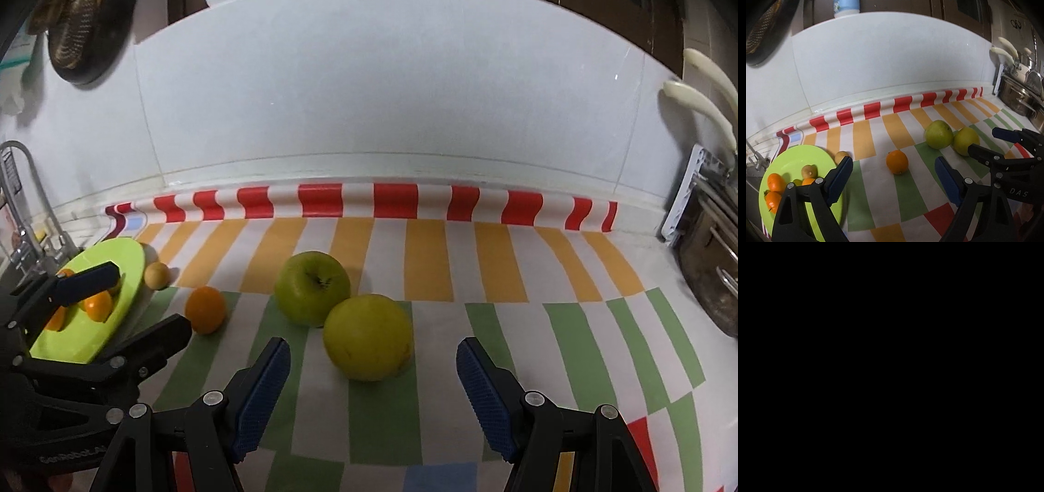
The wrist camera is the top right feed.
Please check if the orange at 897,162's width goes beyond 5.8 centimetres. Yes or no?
No

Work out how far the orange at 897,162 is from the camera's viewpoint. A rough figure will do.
15 centimetres

